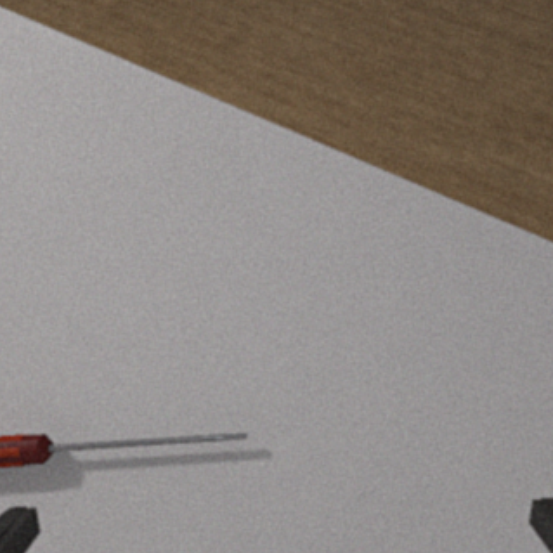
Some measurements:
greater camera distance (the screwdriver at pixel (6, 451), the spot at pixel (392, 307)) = the spot at pixel (392, 307)
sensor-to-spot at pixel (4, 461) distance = 20.8 centimeters
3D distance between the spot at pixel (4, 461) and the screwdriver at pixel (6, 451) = 0.5 centimeters
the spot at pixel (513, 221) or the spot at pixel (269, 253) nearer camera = the spot at pixel (269, 253)
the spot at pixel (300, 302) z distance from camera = 26.3 centimeters
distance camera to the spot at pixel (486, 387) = 23.3 centimeters
